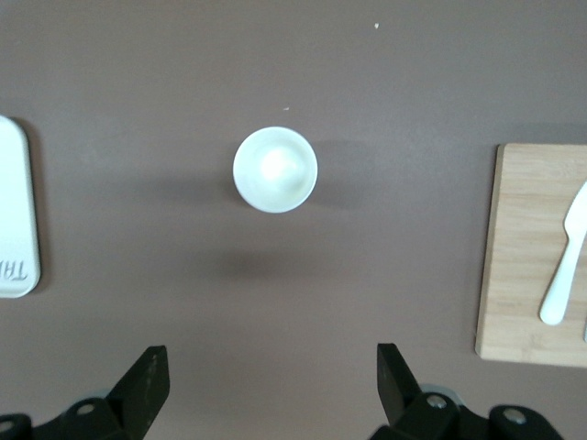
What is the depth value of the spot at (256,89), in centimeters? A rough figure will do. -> 39 centimeters
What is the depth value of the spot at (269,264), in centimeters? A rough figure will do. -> 42 centimeters
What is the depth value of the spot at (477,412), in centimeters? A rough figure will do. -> 42 centimeters
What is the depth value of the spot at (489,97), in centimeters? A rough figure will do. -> 37 centimeters
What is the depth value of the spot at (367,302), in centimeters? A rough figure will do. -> 41 centimeters
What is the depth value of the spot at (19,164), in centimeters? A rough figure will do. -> 42 centimeters
